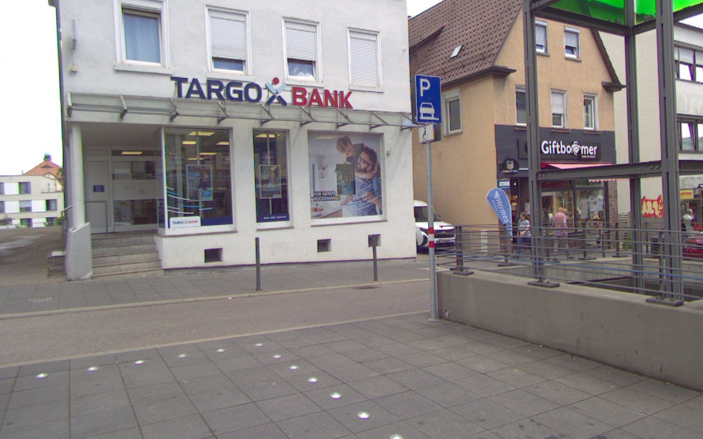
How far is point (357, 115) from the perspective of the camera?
45.3 ft

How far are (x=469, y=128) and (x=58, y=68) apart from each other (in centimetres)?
1318

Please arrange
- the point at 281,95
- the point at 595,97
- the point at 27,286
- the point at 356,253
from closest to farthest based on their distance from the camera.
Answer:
the point at 27,286 < the point at 281,95 < the point at 356,253 < the point at 595,97

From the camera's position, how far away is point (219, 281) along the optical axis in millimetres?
9882

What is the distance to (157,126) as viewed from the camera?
11.3 metres

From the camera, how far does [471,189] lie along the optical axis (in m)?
17.8

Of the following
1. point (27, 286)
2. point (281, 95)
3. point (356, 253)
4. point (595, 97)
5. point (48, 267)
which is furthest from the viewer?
point (595, 97)

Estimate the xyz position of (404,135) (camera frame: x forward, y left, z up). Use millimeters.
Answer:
(14659, -1632, 2501)

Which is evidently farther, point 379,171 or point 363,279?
point 379,171

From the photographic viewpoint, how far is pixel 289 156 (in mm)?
12728

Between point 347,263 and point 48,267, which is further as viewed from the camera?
point 347,263

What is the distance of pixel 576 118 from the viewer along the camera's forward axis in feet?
63.3

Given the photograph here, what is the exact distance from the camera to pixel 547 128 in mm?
18330

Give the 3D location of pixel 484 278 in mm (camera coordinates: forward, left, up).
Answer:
(5826, -1607, -679)

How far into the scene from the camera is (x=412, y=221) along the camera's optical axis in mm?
17233

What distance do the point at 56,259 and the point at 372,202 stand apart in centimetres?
845

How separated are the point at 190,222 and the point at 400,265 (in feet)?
18.2

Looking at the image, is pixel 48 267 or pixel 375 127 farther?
pixel 375 127

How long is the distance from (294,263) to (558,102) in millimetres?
12690

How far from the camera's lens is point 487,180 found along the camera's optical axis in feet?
56.0

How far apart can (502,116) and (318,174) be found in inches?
305

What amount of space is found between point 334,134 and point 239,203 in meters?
3.45

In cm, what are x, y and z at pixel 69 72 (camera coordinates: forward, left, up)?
(1002, 608, 305)
